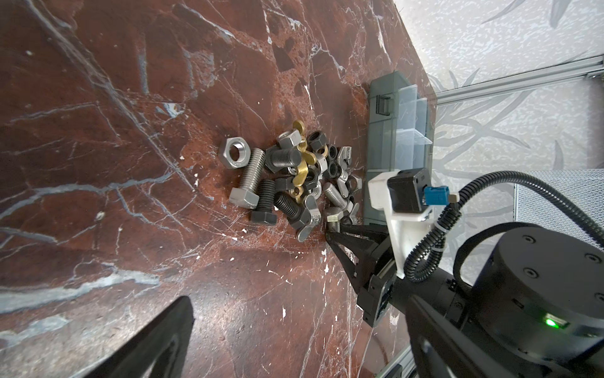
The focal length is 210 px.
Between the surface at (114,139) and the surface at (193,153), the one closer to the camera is the surface at (114,139).
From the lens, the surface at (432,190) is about 17.6 cm away.
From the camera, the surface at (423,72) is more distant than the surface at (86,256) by 46.1 cm.
